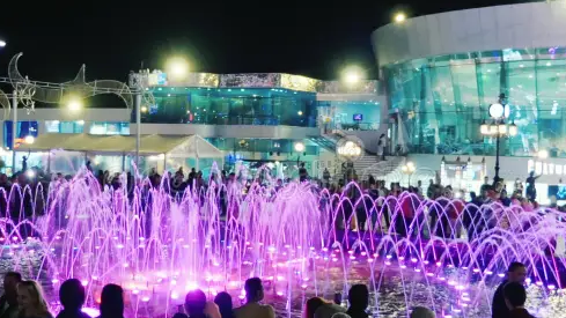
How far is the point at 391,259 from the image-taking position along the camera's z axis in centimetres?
1912

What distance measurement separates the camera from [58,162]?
1730 inches

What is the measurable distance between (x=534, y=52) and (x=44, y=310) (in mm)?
38099

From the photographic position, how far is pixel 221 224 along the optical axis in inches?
927

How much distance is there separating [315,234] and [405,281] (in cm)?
663

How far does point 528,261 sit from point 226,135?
43.7m

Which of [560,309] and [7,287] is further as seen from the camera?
[560,309]

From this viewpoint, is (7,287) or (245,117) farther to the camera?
(245,117)

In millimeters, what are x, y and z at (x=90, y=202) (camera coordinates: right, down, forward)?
(-5926, 1357, 23510)

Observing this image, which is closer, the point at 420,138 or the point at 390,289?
the point at 390,289

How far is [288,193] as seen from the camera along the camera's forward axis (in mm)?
25335

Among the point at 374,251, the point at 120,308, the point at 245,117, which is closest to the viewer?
the point at 120,308

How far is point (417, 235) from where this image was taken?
20131 millimetres

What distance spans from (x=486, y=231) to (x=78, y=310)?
14492 mm

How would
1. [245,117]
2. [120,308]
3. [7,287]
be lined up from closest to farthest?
[120,308] < [7,287] < [245,117]

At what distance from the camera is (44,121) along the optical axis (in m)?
60.5

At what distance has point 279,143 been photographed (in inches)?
2360

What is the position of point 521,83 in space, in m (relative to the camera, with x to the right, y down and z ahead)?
(12.95, -4.08, 41.60)

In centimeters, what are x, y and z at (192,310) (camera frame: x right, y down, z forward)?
(-64, 107, 539)

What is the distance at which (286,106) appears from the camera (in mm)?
60735

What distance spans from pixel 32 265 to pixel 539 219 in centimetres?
1137

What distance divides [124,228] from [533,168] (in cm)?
2578

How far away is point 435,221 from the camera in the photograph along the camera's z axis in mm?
20435
